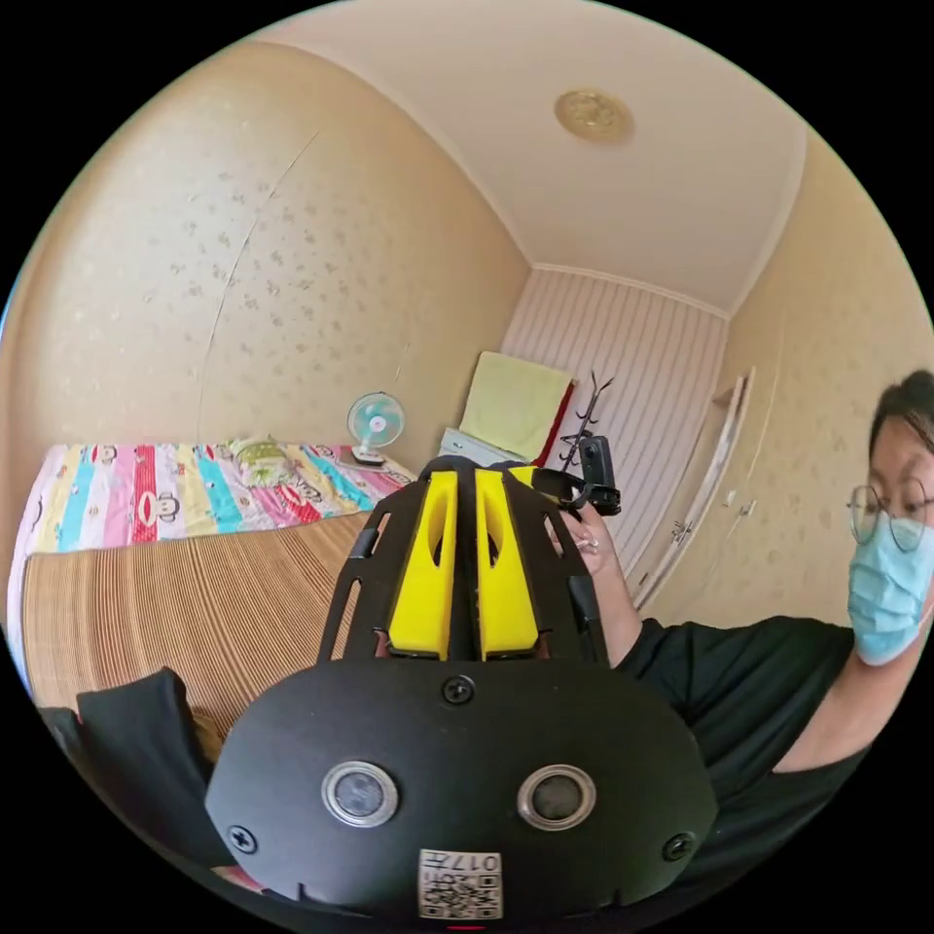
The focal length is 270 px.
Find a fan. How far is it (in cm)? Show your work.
Location: (375, 419)
Edge pixels: (348, 429), (402, 429)
Size in pixels = 402 - 348 = 54 px
Physical size ~ 46.8 cm
Distance = focal length * physical size / size in pixels = 270 * 46.8 / 54 = 234.0 cm
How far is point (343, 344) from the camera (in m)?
2.005
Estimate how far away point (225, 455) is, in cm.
138.9
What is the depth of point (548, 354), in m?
3.336
